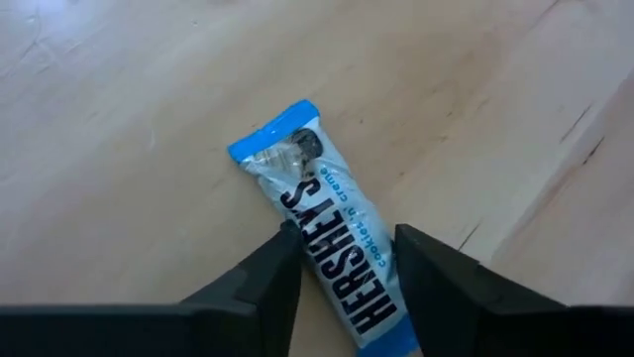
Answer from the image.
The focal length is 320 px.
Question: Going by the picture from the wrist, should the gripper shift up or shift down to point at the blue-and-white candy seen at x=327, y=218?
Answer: Up.

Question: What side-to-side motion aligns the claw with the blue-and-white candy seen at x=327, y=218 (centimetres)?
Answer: 0.8 centimeters left.

